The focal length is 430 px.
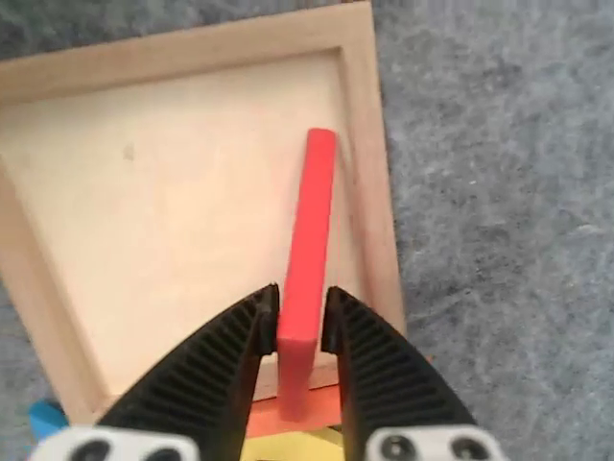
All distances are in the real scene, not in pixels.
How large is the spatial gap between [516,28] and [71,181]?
0.510 ft

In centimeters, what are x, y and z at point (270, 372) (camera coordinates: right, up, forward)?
(-1.3, -5.7, 17.1)

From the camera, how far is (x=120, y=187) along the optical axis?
148 millimetres

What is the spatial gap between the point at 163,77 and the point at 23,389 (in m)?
0.122

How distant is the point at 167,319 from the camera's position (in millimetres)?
162

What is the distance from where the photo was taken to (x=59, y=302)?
0.152 meters

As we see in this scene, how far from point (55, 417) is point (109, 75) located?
0.121 metres

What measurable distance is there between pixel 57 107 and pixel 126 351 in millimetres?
89

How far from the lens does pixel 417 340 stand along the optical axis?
178 millimetres

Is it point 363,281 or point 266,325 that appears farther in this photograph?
point 363,281

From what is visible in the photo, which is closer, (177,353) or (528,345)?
(177,353)

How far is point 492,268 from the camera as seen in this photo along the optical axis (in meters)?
0.171

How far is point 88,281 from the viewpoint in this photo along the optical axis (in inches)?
6.09

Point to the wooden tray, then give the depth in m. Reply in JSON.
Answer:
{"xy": [366, 144], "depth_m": 0.148}

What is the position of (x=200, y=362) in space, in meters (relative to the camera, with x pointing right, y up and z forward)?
(-0.022, -0.029, 0.094)

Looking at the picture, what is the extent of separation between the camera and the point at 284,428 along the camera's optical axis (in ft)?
0.566

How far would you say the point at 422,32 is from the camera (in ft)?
0.453

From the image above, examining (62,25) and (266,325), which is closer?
(266,325)
